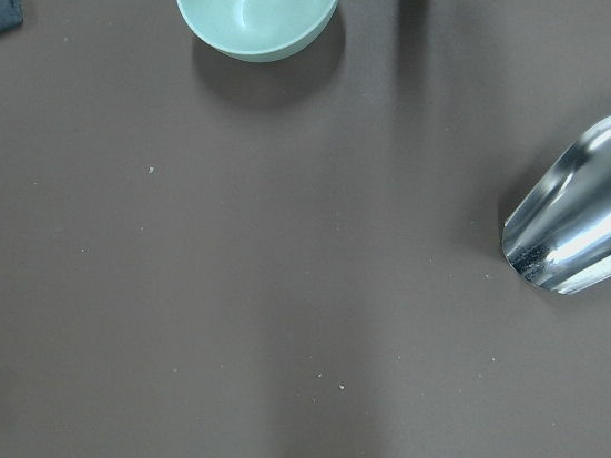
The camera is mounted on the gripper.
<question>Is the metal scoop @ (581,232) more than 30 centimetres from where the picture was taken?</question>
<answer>yep</answer>
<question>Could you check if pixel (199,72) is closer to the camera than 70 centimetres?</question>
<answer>yep</answer>
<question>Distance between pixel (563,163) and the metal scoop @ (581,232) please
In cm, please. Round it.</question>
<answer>5</answer>
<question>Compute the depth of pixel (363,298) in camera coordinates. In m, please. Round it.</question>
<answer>0.41</answer>
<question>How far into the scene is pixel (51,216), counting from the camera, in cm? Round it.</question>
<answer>46</answer>
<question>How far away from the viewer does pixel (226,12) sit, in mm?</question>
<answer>440</answer>
